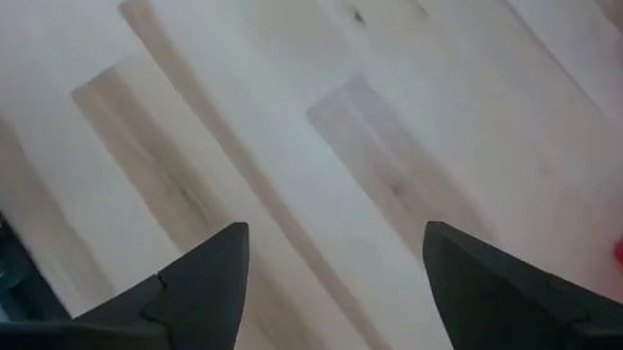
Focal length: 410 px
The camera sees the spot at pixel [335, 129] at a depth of 8.3in.
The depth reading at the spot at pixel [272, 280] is 7.8in.
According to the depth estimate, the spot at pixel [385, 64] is 8.7in from the camera.
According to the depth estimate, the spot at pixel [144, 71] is 8.0in from the camera.
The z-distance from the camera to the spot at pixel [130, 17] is 8.1in.
